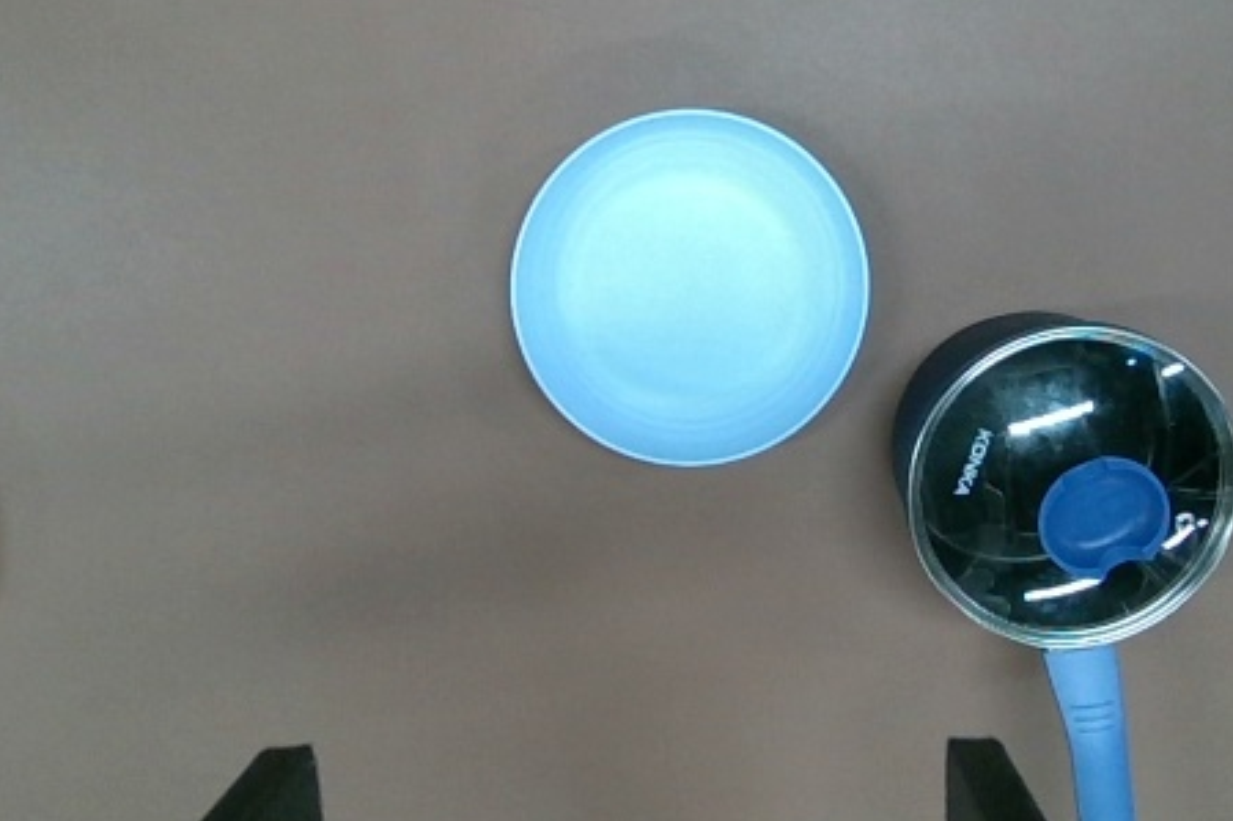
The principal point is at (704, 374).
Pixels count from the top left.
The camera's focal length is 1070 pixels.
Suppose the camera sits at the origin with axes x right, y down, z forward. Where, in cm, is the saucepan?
(17.2, 5.1, 49.2)
